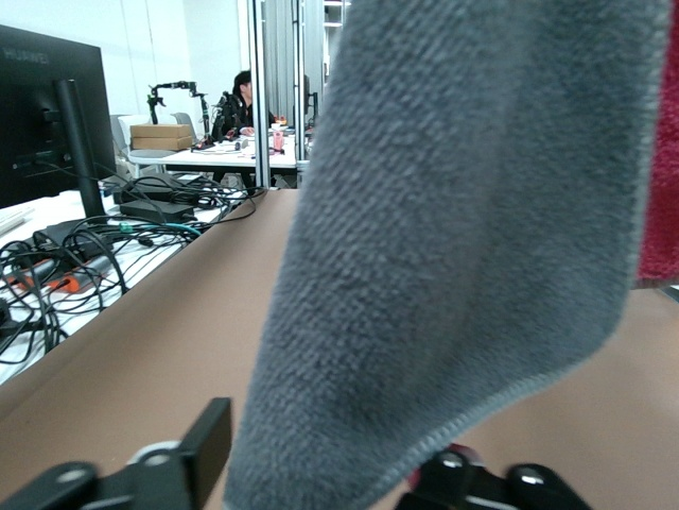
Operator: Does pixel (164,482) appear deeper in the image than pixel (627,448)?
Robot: no
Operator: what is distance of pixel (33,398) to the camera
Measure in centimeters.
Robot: 43.5 centimetres
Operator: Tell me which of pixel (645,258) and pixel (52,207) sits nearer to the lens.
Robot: pixel (645,258)
